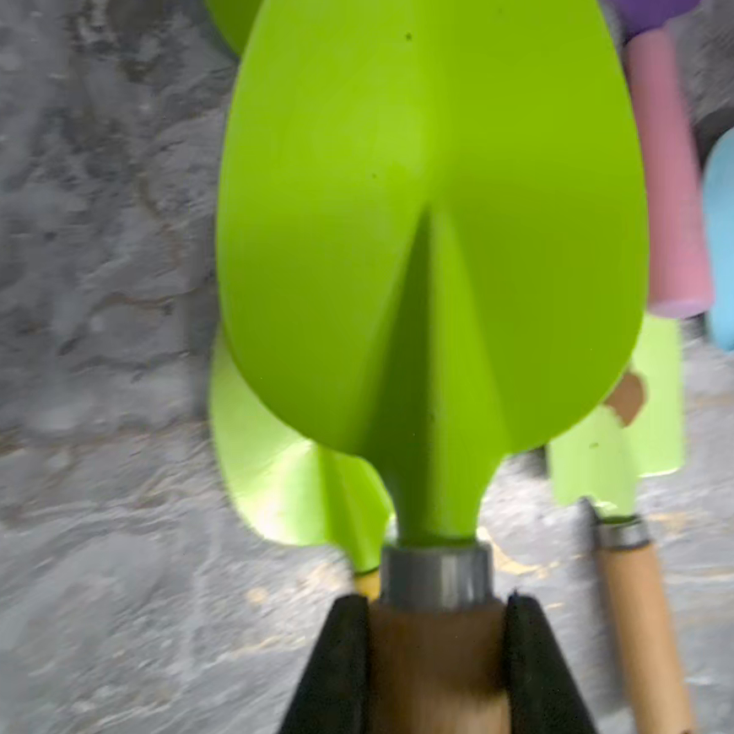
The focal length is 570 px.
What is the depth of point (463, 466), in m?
0.091
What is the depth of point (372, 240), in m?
0.095
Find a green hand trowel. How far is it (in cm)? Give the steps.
Position in the image: (434, 185)
Opposite edges: (228, 340), (634, 340)
Size in pixels = 634 − 228 = 406 px
Actual size ≈ 6.8 cm
Distance from the camera = focal length × actual size ÷ size in pixels = 570 × 6.8 ÷ 406 = 9.5 cm
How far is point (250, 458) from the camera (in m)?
0.190
